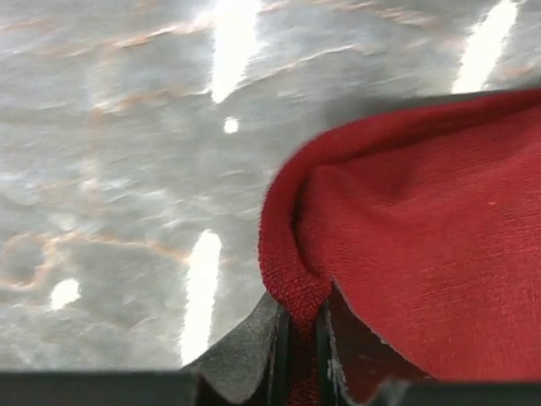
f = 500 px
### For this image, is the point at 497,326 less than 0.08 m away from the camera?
No

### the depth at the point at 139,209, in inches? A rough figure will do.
Around 8 in.

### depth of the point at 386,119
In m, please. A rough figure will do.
Around 0.16 m.

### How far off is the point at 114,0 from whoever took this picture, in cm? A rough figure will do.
The depth is 16 cm.

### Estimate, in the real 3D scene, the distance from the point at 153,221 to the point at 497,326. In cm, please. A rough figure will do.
roughly 14 cm

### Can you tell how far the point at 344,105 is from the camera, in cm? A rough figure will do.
Roughly 16 cm.

